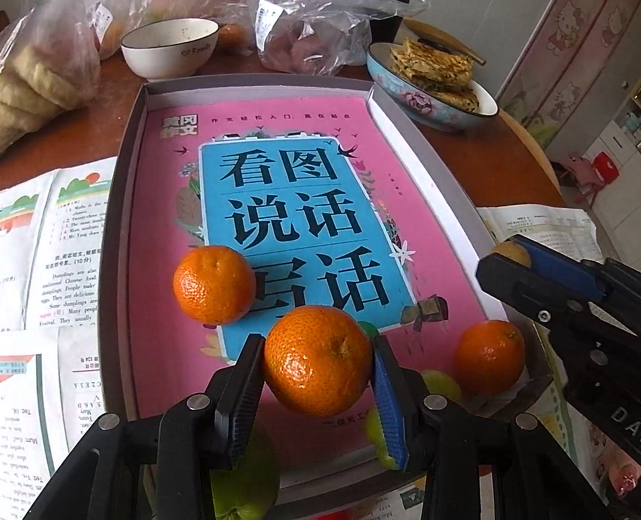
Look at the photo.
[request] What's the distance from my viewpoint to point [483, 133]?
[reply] The depth is 14.6 inches.
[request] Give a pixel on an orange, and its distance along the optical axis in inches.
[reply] [318, 360], 3.8 inches
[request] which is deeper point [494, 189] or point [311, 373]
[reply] My answer is point [494, 189].
